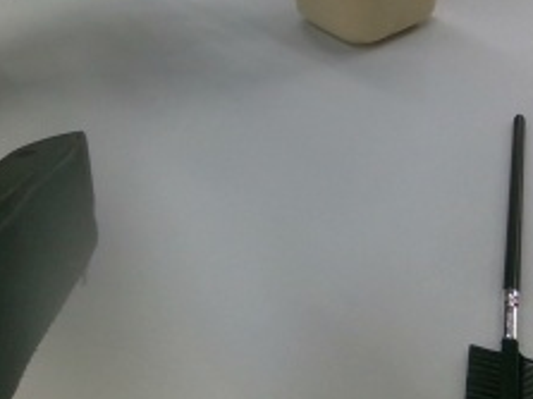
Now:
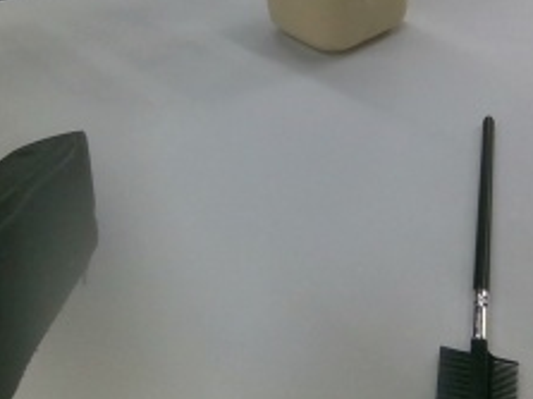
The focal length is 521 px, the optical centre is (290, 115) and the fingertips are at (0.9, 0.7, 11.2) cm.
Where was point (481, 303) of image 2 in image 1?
[512, 303]
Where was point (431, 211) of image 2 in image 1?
[459, 208]
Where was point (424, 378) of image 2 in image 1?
[451, 378]
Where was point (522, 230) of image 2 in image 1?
out of view
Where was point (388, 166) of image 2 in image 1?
[415, 161]
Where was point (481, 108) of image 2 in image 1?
[511, 106]
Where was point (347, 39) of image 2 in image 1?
[376, 32]
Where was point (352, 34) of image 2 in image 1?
[381, 27]
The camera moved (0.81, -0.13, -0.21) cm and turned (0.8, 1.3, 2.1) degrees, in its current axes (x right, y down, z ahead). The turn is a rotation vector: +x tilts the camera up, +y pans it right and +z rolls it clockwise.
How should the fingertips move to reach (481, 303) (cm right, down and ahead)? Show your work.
Match in image 1: (512, 303)
Lens distortion: small
Corrected for the turn = (512, 303) rotated by (-0.8, -1.3, -2.1) degrees = (506, 301)
Disparity in x = 506 - 481 = 25 px
Pixels from centre = 506 - 290 = 216 px
Depth = (focal length · move right - pixels from centre · move ahead) / disparity = (521 · 0.81 - 216 · (-0.21)) / 25 = (422.01 - (-45.36)) / 25 = 467.37 / 25 = 18.7 cm
Right of the camera = (x - centre x) · depth / focal length = (481 - 290) · 18.7 / 521 = 6.9 cm
Down from the camera = (y - centre y) · depth / focal length = (303 - 115) · 18.7 / 521 = 6.7 cm
From the fingertips = (right, down, depth) - fingertips = (6.9, 6.7, 18.7) - (0.9, 0.7, 11.2) = (6.0, 6.0, 7.5) cm
Would closing now pinch that exact spot? no
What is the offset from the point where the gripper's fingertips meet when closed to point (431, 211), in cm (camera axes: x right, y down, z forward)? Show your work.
Match in image 1: (459, 208)
Lens distortion: small
Corrected for the turn = (459, 208) rotated by (-0.8, -1.3, -2.1) degrees = (450, 209)
Disparity in x = 450 - 431 = 19 px
Pixels from centre = 450 - 290 = 160 px
Depth = (focal length · move right - pixels from centre · move ahead) / disparity = (521 · 0.81 - 160 · (-0.21)) / 19 = (422.01 - (-33.6)) / 19 = 455.61 / 19 = 24.0 cm
Right of the camera = (x - centre x) · depth / focal length = (431 - 290) · 24.0 / 521 = 6.5 cm
Down from the camera = (y - centre y) · depth / focal length = (211 - 115) · 24.0 / 521 = 4.4 cm
From the fingertips = (right, down, depth) - fingertips = (6.5, 4.4, 24.0) - (0.9, 0.7, 11.2) = (5.6, 3.7, 12.8) cm
Would closing now pinch that exact spot? no
